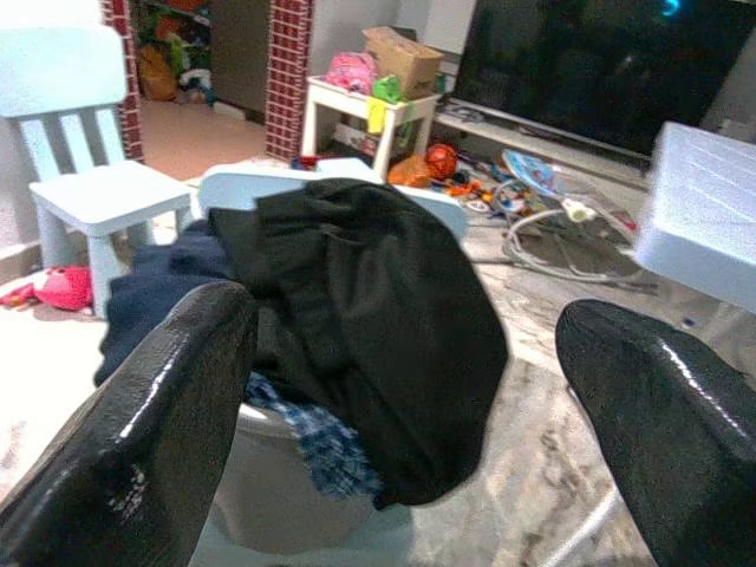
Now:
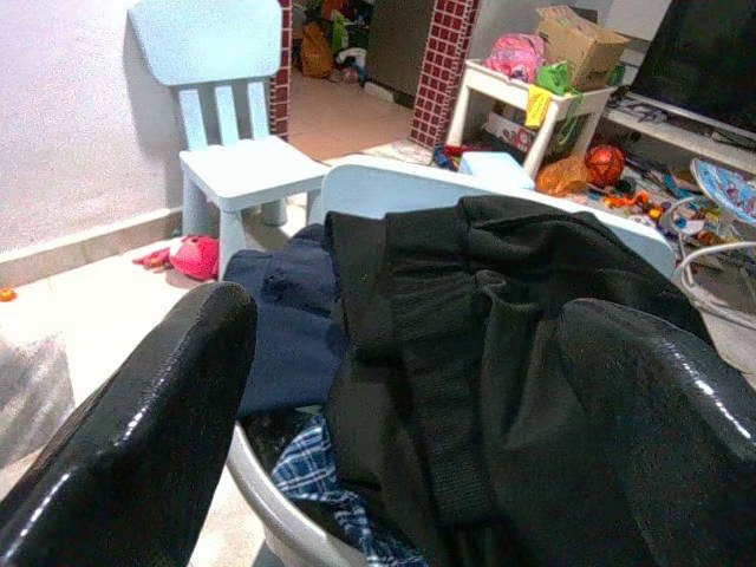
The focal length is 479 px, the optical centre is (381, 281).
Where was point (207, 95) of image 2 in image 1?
[52, 124]
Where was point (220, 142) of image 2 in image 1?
[74, 170]
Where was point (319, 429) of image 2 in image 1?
hidden
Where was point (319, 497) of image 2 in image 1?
hidden
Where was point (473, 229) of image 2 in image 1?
[315, 200]
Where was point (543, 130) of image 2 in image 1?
[385, 135]
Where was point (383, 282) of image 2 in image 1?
[259, 245]
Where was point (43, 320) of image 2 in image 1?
out of view
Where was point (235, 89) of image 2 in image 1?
[83, 117]
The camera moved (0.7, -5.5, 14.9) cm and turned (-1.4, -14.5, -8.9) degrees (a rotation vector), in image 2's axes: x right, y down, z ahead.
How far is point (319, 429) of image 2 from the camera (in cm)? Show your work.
Same point in image 1: hidden, so can't triangulate
Estimated depth ≈ 29.7 cm
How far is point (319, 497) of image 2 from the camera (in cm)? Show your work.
Same point in image 1: hidden, so can't triangulate
Estimated depth ≈ 27.3 cm
